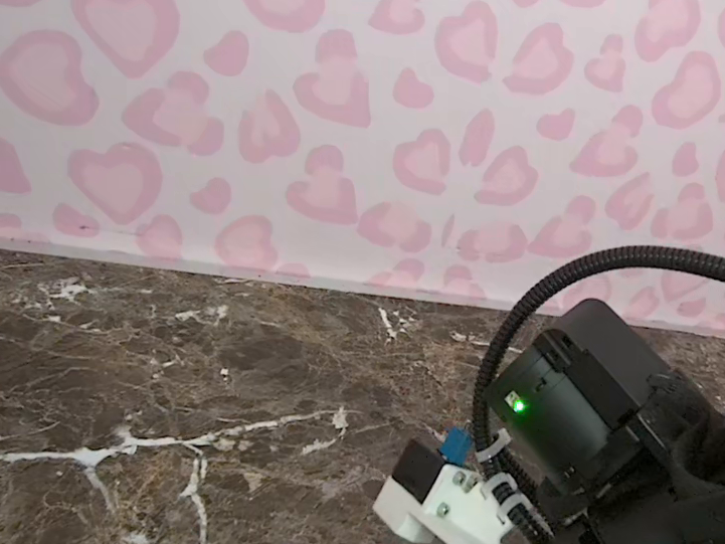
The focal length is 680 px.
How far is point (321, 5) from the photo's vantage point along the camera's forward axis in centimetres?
55.8

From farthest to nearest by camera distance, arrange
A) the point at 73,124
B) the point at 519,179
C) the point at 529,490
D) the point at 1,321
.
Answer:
the point at 519,179 → the point at 73,124 → the point at 1,321 → the point at 529,490

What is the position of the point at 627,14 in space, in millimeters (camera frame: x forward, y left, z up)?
(581, -239, 215)

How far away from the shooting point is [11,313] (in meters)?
0.553

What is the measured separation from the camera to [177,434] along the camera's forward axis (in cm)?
49.4

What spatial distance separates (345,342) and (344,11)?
0.260 m

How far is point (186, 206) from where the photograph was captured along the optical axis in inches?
25.33

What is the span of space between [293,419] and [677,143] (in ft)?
1.496

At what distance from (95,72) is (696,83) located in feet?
1.751

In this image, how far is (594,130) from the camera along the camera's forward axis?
25.18 inches

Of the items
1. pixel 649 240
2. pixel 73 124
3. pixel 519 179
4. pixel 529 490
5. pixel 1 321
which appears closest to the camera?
pixel 529 490

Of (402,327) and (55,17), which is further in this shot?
(402,327)

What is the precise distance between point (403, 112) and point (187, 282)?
238mm

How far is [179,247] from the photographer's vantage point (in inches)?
26.12

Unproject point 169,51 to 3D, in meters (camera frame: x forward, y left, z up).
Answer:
(0.569, 0.148, 0.163)

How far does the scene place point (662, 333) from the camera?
735 millimetres

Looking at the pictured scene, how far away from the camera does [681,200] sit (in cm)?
69.4

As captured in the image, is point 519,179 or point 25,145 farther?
point 519,179

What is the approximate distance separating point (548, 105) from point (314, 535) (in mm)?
409

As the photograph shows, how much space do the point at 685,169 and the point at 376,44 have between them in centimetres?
34.8

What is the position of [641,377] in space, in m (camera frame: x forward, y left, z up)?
(0.270, -0.118, -0.042)

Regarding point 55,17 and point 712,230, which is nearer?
point 55,17

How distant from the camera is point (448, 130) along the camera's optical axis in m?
0.626
